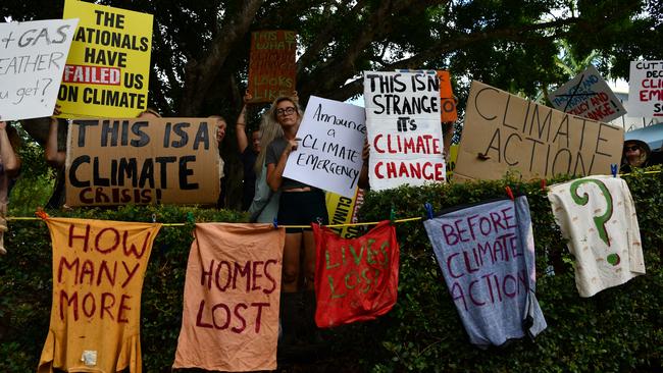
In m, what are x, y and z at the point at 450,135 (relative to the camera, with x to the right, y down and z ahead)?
(1.20, -0.52, 6.47)

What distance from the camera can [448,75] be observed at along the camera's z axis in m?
7.38

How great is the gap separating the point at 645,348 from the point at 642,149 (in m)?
2.41

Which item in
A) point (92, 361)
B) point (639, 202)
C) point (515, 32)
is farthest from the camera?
point (515, 32)

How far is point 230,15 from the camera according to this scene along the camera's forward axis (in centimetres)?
1119

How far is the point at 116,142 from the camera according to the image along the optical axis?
17.0 feet

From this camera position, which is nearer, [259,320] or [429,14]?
[259,320]

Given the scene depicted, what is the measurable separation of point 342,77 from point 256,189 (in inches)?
240

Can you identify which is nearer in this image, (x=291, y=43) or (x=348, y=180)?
(x=348, y=180)

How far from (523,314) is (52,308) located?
3.35 metres

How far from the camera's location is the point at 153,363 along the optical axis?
4625mm

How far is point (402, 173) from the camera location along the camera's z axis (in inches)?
209

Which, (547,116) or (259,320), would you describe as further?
(547,116)

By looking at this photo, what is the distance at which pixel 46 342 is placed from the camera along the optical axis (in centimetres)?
441

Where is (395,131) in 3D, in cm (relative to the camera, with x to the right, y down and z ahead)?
(54, -46, 541)

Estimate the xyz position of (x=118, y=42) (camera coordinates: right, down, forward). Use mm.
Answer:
(-2096, -1422, 6293)

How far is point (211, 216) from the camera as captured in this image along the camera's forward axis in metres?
4.99

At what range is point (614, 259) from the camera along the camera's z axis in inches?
196

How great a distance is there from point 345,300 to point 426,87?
212 centimetres

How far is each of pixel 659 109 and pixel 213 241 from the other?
5848 mm

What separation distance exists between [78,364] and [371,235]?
87.8 inches

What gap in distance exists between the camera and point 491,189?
4832 mm

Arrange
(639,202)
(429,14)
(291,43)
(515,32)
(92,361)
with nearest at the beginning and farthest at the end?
(92,361), (639,202), (291,43), (515,32), (429,14)
